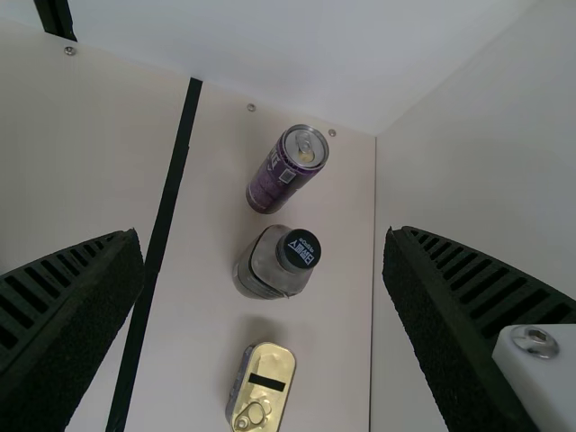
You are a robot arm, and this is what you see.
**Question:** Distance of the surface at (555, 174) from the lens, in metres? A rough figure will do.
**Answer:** 0.31

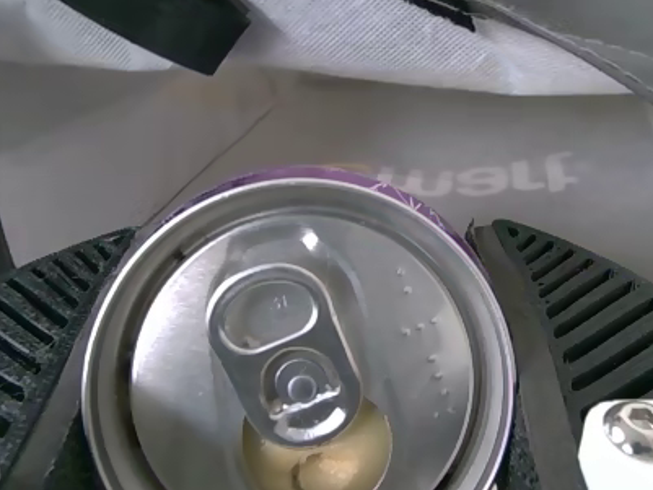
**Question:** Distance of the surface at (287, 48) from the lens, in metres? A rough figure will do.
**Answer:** 0.21

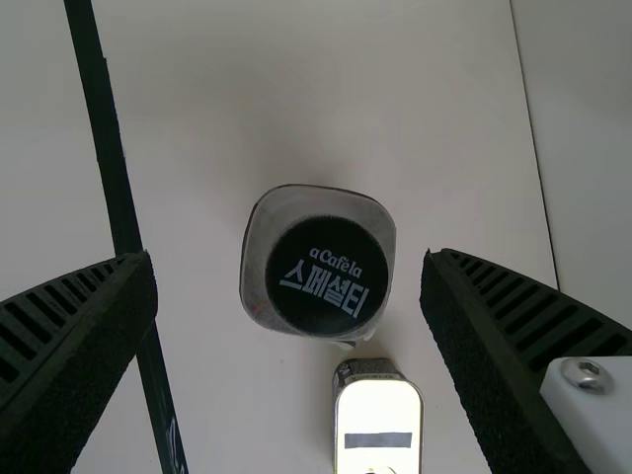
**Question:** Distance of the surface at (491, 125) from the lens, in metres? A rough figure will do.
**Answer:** 0.29

